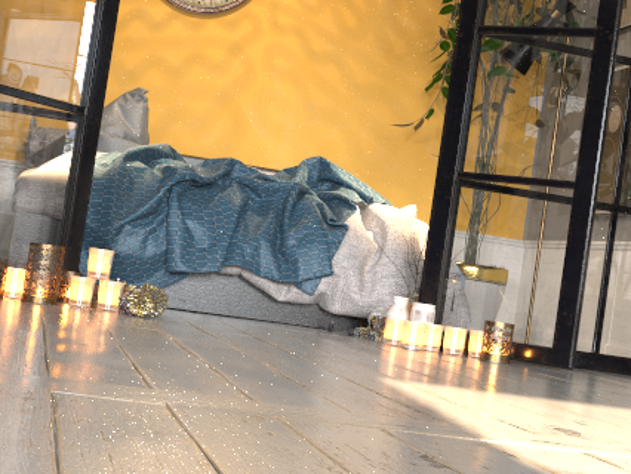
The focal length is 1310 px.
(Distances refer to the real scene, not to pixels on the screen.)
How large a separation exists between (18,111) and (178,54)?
310 centimetres

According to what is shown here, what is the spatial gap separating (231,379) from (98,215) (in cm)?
276

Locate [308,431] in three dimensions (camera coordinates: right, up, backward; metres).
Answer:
(-0.01, -0.26, -1.76)

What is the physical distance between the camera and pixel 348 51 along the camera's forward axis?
757 centimetres

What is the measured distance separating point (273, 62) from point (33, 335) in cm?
482

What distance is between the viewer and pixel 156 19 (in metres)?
7.34

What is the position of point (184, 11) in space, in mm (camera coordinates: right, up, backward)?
(-729, 1263, -7365)

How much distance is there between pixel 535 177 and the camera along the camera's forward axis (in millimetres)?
4705

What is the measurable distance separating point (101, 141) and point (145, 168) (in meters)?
1.10

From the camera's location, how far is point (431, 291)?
4878 millimetres

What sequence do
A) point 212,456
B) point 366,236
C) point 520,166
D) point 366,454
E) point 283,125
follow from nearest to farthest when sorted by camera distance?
1. point 212,456
2. point 366,454
3. point 520,166
4. point 366,236
5. point 283,125

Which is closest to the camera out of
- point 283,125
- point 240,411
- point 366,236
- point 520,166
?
point 240,411

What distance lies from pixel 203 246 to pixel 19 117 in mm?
1024

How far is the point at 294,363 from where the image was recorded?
120 inches

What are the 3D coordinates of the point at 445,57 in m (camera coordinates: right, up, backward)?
(0.77, 1.06, -7.69)

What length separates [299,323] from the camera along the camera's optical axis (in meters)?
5.31

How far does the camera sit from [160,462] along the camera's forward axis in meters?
1.33

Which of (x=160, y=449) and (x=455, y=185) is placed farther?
(x=455, y=185)

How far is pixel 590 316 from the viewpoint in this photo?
504cm

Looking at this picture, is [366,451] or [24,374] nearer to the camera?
[366,451]

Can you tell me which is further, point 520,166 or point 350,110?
point 350,110

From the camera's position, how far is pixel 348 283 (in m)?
5.19

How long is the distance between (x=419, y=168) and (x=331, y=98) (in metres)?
0.66
